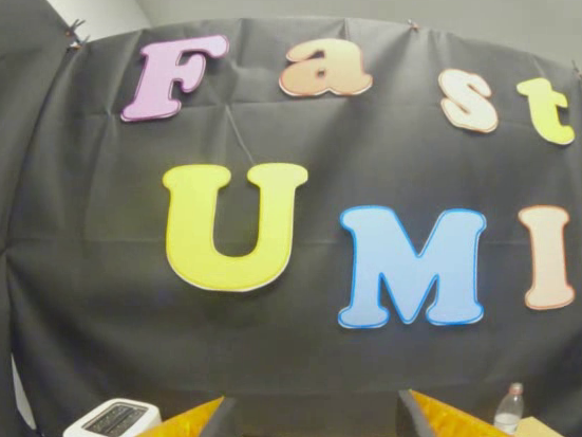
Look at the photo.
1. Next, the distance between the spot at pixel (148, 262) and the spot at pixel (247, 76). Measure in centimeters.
64.2 centimeters
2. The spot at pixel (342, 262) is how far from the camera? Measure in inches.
30.3 inches
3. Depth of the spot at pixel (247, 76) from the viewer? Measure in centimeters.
90.7 centimeters
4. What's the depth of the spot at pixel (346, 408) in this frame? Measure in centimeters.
71.3 centimeters
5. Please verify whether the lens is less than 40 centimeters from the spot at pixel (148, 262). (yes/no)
No
